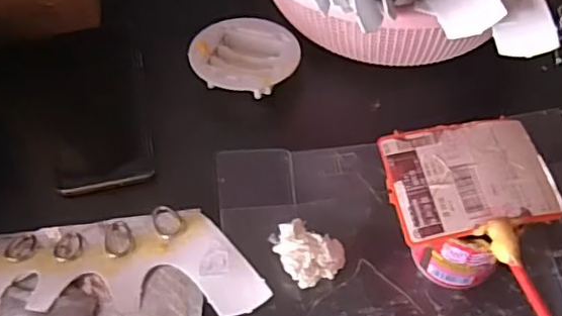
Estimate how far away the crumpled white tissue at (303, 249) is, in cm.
41.8
